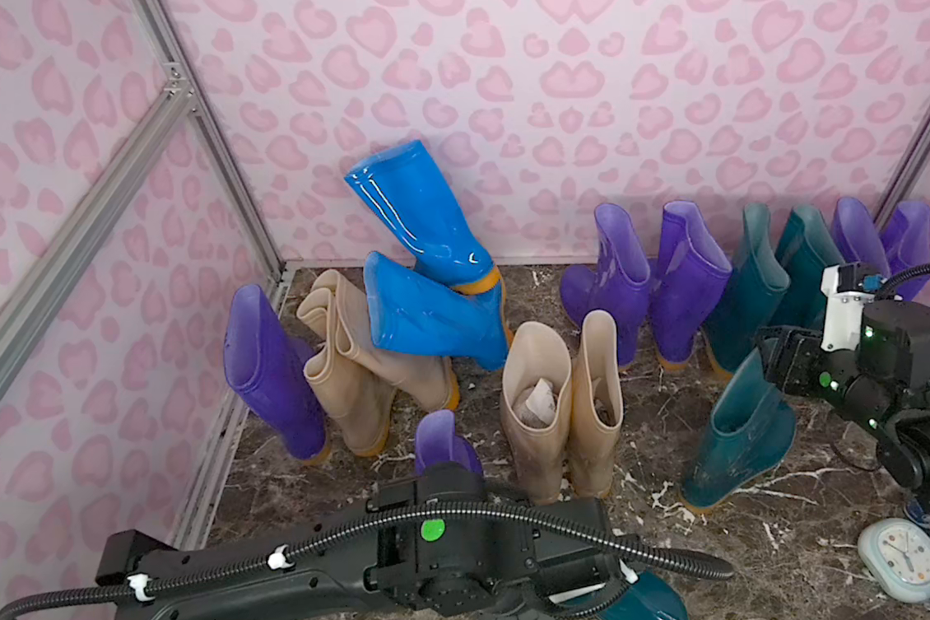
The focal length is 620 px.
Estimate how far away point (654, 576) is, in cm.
84.0
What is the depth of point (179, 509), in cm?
96.6
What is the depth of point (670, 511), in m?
0.906
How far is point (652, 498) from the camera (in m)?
0.919
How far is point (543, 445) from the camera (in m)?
0.734
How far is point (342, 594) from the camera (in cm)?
37.0
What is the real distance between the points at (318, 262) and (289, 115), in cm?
33.5
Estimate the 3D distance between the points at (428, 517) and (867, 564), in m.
0.733
